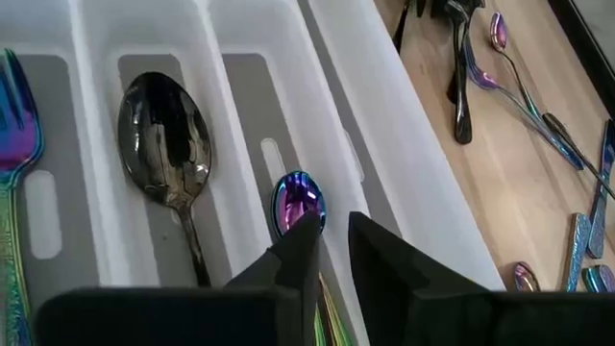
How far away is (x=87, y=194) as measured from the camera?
0.498ft

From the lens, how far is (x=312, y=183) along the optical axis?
174 mm

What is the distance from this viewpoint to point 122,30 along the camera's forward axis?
177 mm

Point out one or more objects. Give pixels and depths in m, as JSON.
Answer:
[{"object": "dark spoon", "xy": [165, 135], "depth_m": 0.153}, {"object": "iridescent spoon", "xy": [296, 203], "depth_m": 0.167}]

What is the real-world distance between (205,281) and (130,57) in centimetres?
13.5

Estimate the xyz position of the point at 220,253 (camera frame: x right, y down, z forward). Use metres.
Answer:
(-0.045, 0.042, 0.163)

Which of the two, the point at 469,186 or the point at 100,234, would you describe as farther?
the point at 469,186

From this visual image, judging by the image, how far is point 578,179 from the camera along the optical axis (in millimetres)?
334

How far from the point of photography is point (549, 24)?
17.56 inches

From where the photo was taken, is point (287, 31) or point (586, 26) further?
point (586, 26)

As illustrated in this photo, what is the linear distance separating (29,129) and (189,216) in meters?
0.084

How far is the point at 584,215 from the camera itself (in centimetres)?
31.0

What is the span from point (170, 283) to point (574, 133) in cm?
45.1

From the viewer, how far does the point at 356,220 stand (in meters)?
0.097

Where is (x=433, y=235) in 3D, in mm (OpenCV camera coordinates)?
(83, 41, 204)

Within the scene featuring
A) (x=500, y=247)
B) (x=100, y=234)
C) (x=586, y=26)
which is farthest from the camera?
(x=586, y=26)

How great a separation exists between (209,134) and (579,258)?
33.8 cm

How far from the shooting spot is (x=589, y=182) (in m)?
0.341
